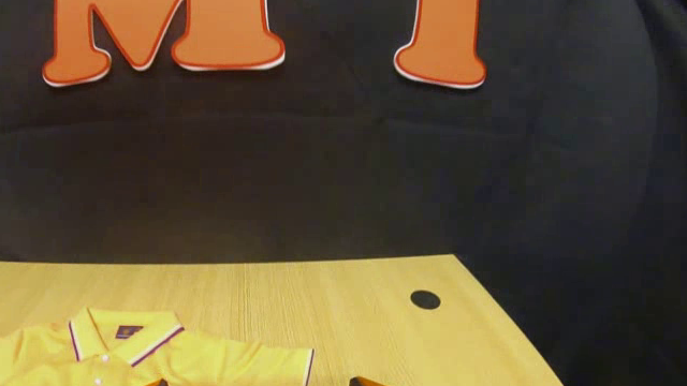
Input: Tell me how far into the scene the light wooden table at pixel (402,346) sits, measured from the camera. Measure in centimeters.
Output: approx. 41.3 cm
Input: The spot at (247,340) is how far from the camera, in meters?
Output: approx. 0.396 m
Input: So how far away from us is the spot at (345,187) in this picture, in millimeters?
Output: approx. 548 mm
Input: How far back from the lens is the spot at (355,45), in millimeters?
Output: approx. 435 mm
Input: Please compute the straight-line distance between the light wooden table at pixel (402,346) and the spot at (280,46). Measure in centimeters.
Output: approx. 47.0 cm
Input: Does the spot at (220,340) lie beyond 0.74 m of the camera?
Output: no
